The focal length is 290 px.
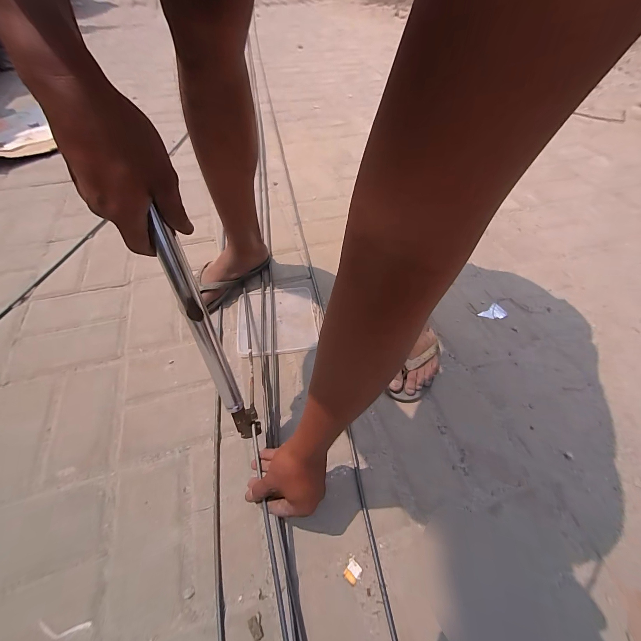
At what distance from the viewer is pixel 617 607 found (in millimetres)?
376

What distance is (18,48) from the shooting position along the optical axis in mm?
183

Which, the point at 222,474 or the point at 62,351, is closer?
the point at 222,474

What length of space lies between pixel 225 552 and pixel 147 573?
0.343 feet

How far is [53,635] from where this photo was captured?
0.35m

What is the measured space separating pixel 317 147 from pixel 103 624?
1.35 m

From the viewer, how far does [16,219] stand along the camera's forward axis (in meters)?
0.85

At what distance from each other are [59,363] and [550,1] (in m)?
0.78

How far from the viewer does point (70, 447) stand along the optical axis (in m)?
0.48

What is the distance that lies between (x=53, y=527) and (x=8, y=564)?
0.182ft

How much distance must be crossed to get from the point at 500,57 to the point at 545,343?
0.66 meters

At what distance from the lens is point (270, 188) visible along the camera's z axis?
3.223ft

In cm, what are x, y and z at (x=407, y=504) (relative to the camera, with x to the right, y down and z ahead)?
(13.2, 28.0, 44.1)

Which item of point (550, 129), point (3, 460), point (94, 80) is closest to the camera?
point (550, 129)

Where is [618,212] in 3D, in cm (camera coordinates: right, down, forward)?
(90.4, -32.6, 87.8)

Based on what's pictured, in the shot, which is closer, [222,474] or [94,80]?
[94,80]

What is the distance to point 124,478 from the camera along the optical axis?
1.484 feet

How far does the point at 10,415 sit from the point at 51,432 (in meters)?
0.09

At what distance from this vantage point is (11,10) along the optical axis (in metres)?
0.17

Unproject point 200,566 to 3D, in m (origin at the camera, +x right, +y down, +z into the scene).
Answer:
(-0.163, 0.334, 0.394)

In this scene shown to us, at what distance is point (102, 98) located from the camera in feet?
0.67

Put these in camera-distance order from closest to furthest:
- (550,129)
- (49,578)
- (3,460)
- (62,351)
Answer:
(550,129)
(49,578)
(3,460)
(62,351)

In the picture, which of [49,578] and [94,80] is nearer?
[94,80]
